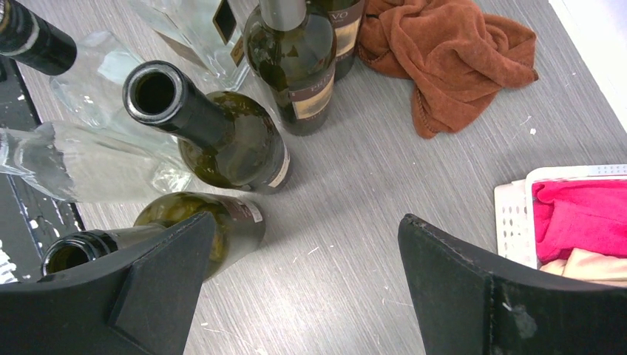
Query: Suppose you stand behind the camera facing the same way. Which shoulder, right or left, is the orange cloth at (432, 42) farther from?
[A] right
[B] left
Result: [B]
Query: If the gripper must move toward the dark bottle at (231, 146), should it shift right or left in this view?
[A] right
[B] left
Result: [B]
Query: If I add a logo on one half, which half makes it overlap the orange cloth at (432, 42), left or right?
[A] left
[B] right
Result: [B]
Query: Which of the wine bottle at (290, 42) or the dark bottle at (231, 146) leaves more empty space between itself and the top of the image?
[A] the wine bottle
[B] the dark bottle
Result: [B]
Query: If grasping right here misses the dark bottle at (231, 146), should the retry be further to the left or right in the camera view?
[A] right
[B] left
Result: [B]
